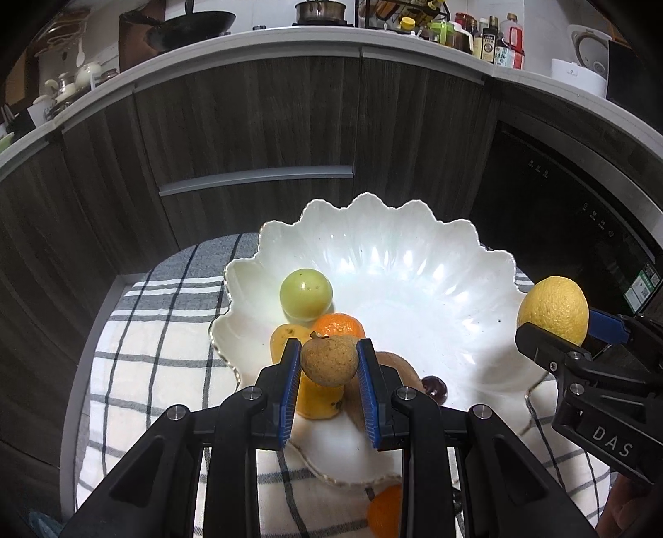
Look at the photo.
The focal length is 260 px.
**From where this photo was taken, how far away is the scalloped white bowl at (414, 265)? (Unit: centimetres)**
28.2

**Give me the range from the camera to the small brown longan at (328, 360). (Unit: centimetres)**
10.7

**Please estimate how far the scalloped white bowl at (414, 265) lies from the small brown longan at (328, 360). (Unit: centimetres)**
20.8

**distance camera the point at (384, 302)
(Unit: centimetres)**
26.5

